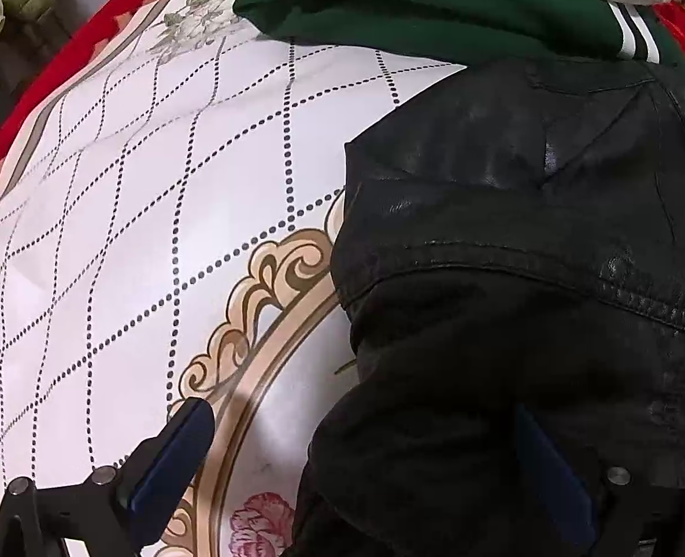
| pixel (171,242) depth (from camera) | 15.3 cm |
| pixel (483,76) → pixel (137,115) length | 22.2 cm |
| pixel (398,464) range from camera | 9.0 cm |
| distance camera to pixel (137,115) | 20.2 cm |
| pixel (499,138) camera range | 13.9 cm |
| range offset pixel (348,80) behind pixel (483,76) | 2.5 cm |
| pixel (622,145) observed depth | 12.7 cm |
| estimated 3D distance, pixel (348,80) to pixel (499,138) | 9.0 cm |
